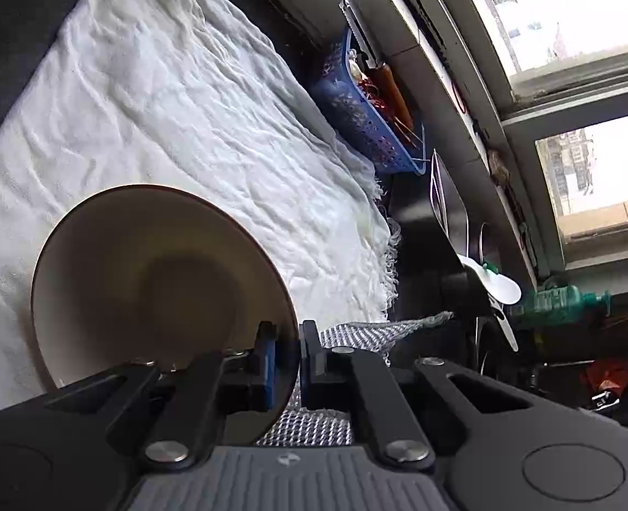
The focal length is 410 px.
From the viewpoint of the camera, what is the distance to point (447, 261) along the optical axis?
497 mm

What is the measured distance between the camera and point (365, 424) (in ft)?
0.236

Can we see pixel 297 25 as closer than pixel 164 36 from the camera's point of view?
No

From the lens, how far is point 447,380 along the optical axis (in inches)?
3.36

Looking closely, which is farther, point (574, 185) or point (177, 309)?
point (574, 185)

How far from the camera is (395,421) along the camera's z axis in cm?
7.0

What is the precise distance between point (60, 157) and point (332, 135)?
0.252 m

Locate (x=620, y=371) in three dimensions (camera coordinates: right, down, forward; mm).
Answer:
(774, 301, 787)

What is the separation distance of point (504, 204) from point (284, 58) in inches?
17.44

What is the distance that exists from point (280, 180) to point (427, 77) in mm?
246

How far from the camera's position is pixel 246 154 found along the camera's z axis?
286mm

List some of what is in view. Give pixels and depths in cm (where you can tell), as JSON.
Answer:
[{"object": "cream bowl", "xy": [158, 284]}, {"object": "white cloth", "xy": [180, 98], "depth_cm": 23.9}]

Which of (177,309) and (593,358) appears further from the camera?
(593,358)

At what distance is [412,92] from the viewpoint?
45.0cm

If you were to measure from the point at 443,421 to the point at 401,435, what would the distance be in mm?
15

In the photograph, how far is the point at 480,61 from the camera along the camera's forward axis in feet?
1.601

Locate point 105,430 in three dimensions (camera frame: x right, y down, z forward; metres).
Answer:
(-0.036, 0.031, 0.061)

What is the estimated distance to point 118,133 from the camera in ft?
0.663
